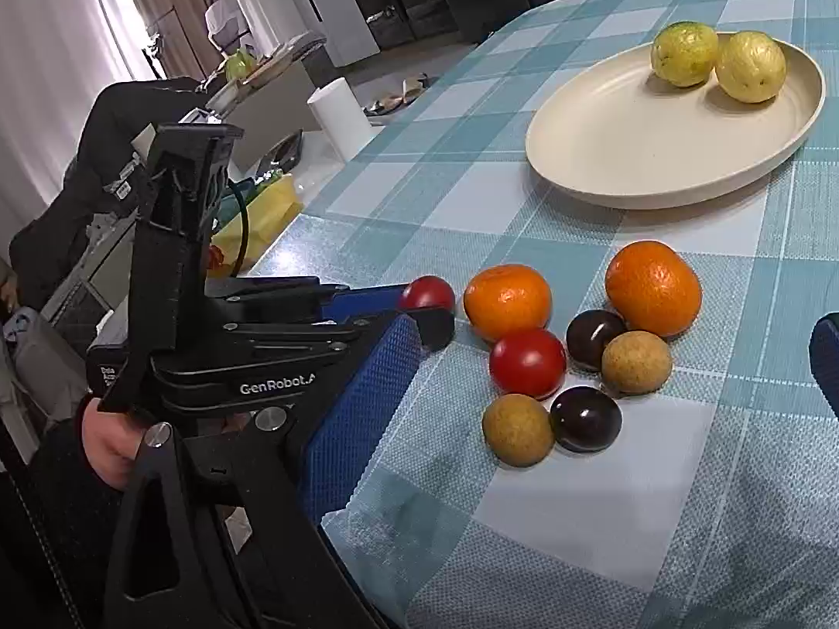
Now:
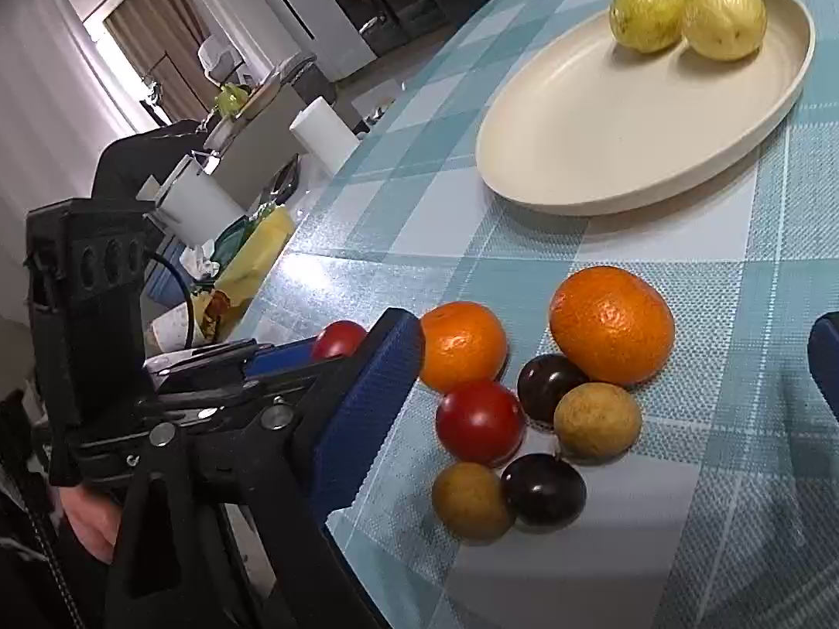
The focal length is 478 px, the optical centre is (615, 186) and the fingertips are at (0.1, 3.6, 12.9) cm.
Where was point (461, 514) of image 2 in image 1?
[515, 434]
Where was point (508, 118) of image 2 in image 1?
[554, 123]
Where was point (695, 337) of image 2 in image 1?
[713, 310]
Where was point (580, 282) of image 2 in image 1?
[636, 250]
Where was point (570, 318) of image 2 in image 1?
[628, 275]
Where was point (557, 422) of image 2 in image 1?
[607, 358]
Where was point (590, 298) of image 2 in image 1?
[647, 260]
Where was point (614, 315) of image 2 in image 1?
[666, 275]
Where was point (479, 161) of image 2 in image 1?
[529, 154]
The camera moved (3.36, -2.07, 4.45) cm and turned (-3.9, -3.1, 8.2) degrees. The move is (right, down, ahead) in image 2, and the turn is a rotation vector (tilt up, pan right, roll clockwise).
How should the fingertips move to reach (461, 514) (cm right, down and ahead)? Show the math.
In image 1: (515, 434)
Lens distortion: too large to triangulate
Estimated depth ≈ 12.2 cm
Right of the camera ≈ -5.0 cm
Down from the camera ≈ 10.6 cm
From the fingertips = (right, down, depth) - fingertips = (-5.0, 10.6, 12.2) - (0.1, 3.6, 12.9) = (-5.1, 7.0, -0.7) cm
Is that point where the fingertips would close? no
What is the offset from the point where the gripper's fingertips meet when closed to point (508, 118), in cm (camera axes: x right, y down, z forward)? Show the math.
In image 1: (554, 123)
Lens distortion: small
With the camera's turn undone = (554, 123) rotated by (3.9, 3.1, -8.2) degrees = (569, 98)
Disparity in x = 569 - 508 = 61 px
Pixels from centre = 569 - 615 = -46 px
Depth = (focal length * move right - pixels from centre * move ahead) / disparity = (478 * 3.36 - (-46) * 4.45) / 61 = (1606.08 - (-204.7)) / 61 = 1810.78 / 61 = 29.7 cm
Right of the camera ≈ -6.8 cm
Down from the camera ≈ -4.4 cm
From the fingertips = (right, down, depth) - fingertips = (-6.8, -4.4, 29.7) - (0.1, 3.6, 12.9) = (-6.9, -8.0, 16.8) cm
Is that point where the fingertips would close? no
